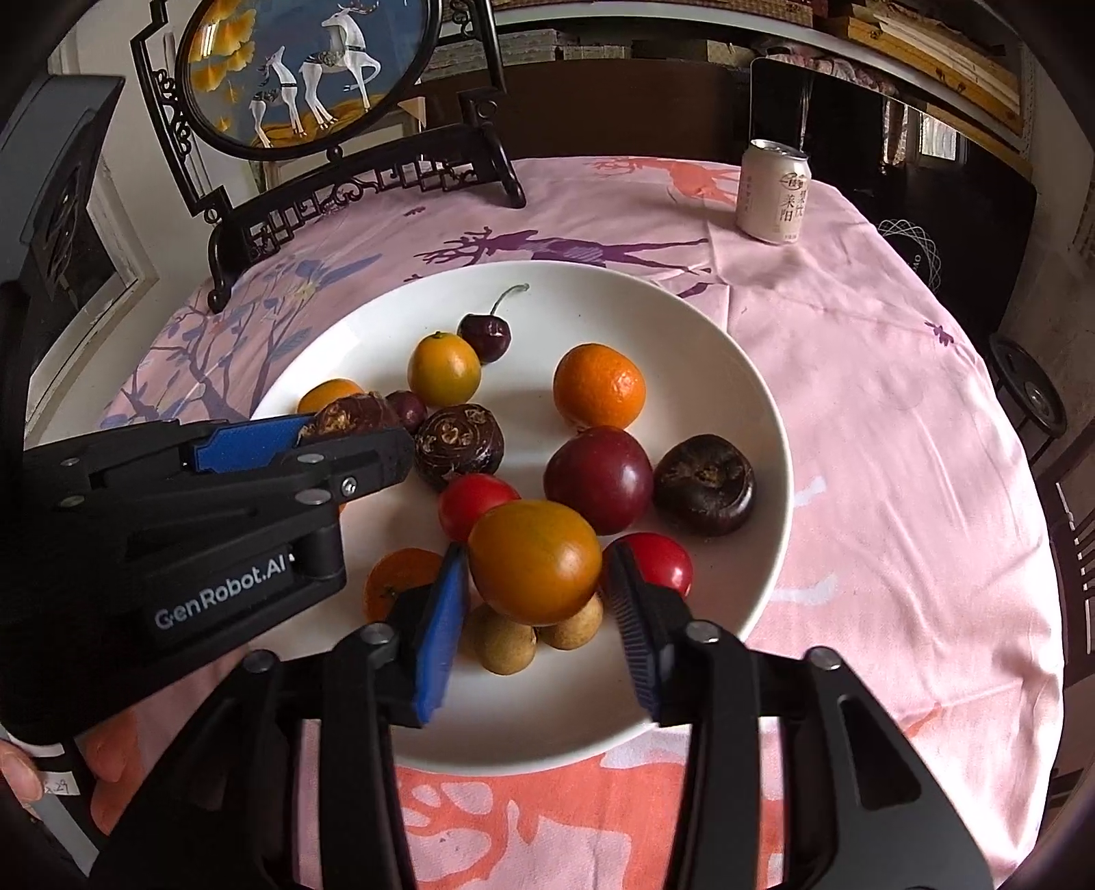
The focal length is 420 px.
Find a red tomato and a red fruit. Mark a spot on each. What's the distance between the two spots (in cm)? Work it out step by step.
Red tomato: pixel (469, 496), depth ≈ 14.7 cm
Red fruit: pixel (602, 474), depth ≈ 14.1 cm
Difference across the image ≈ 4.7 cm
Depth difference = 14.7 − 14.1 = 0.6 cm
Distance = √(difference across the image² + depth difference²) = √(4.7² + 0.6²) = 4.7 cm
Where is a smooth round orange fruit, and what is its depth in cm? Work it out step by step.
Position in the image: (534, 554)
Edges: (469, 562), (600, 562)
Span in pixels = 600 − 469 = 131 px
True span ≈ 3.5 cm
Depth = focal length × true span ÷ span in pixels = 420 × 3.5 ÷ 131 = 11.2 cm
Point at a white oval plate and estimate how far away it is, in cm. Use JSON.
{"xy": [572, 706], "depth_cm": 11.6}
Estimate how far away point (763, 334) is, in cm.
22.5
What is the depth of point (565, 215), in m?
0.356
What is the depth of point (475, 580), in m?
0.111
